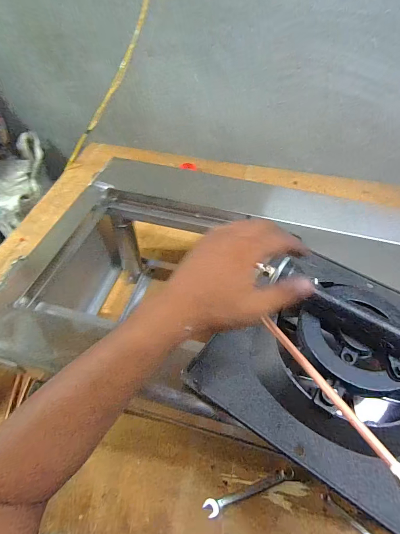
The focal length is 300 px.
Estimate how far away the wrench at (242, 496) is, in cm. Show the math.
Edge pixels: (206, 511), (292, 469)
Actual size parallel to the image plane ≈ 17.5 cm
Size in pixels = sqrt((292 - 206)^2 + (511 - 469)^2) = 96 px
Distance from the camera = focal length * actual size / size in pixels = 300 * 17.5 / 96 = 54.7 cm
